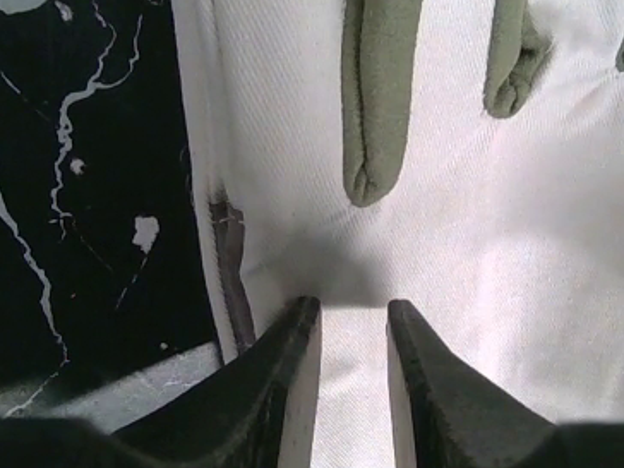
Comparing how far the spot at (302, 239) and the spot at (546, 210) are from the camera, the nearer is the spot at (302, 239).
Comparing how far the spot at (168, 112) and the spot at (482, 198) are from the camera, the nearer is the spot at (168, 112).
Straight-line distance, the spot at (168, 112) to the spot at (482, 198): seventy-six millimetres.
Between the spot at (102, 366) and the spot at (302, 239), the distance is forty-seven millimetres.
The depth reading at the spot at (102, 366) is one hundred thirty-seven millimetres.
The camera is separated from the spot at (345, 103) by one hundred twenty-nine millimetres.
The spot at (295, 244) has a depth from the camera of one hundred thirty-nine millimetres.
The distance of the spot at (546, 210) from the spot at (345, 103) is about seventy millimetres.
